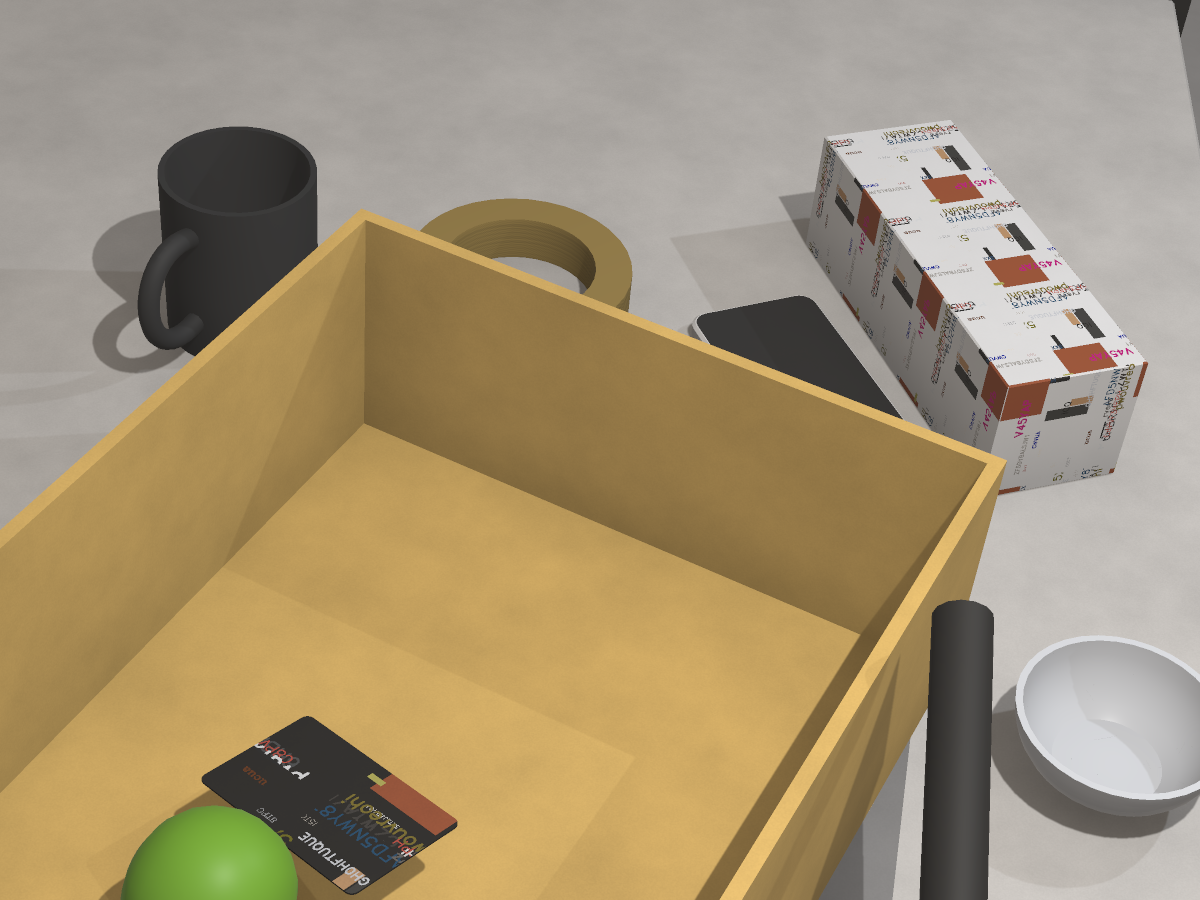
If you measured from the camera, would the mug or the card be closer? The card
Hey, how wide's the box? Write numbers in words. Ninety-nine millimetres
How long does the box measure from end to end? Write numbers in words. Two hundred twenty-four millimetres
